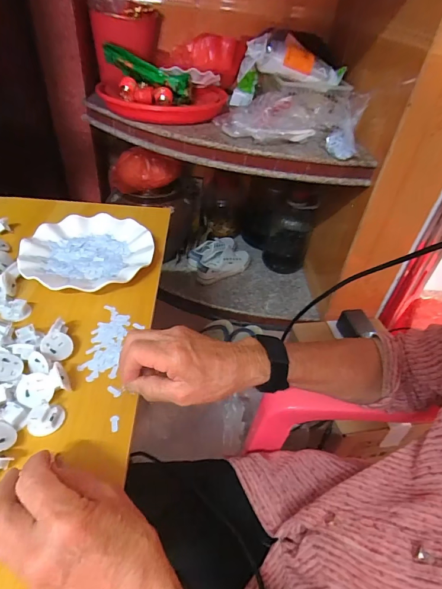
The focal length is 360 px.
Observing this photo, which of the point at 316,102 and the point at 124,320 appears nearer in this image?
the point at 124,320

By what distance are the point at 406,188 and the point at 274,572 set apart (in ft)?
2.691

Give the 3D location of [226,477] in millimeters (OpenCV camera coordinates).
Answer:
(7, 227, 439)

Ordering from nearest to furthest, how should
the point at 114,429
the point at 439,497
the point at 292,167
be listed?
the point at 439,497
the point at 114,429
the point at 292,167

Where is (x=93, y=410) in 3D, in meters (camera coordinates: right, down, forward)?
(-0.129, 0.117, 0.358)

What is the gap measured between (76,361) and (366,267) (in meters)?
0.854

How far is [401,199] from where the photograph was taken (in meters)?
0.868

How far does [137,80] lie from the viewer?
96.9cm

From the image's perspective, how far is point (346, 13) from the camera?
39.52 inches

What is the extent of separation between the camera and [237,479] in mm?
437

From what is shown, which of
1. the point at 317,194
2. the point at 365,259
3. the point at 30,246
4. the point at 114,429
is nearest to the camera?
the point at 114,429

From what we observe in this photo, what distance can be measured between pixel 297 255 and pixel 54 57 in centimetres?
94.2

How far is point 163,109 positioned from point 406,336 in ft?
2.503

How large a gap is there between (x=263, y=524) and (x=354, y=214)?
899mm

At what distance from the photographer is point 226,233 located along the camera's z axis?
1464 mm

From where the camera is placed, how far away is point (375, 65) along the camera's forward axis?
883mm

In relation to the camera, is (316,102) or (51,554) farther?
(316,102)

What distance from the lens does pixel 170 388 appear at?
0.335 metres

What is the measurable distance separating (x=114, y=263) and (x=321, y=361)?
1.067ft

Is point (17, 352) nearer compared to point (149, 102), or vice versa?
point (17, 352)

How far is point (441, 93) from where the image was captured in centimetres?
70.0

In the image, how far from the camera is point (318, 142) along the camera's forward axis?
918 mm

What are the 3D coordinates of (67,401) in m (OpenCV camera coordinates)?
(-0.156, 0.109, 0.362)
